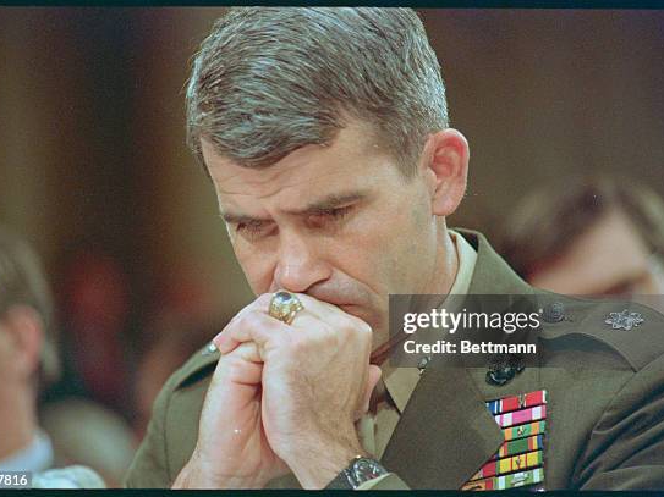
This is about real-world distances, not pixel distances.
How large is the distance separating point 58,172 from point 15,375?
583 mm

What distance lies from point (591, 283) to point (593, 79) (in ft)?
1.86

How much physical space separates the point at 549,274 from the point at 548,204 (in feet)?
0.64

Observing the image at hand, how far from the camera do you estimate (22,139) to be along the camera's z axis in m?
6.30

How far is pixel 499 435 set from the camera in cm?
596

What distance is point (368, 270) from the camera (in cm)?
592

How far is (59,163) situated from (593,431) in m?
1.69

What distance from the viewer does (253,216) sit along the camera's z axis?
589cm

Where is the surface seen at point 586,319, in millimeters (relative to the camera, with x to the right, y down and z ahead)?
(689, 192, 6077)

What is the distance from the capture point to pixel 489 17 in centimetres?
623

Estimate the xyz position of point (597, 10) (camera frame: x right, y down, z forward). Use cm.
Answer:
(74, -67, 626)

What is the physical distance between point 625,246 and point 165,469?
142 cm

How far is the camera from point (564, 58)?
20.4ft

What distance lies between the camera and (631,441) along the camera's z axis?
224 inches

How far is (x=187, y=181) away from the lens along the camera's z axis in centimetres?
617

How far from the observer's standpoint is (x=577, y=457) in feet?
19.2

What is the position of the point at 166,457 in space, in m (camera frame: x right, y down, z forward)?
(-0.46, 0.58, 6.24)

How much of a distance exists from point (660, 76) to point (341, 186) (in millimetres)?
1067
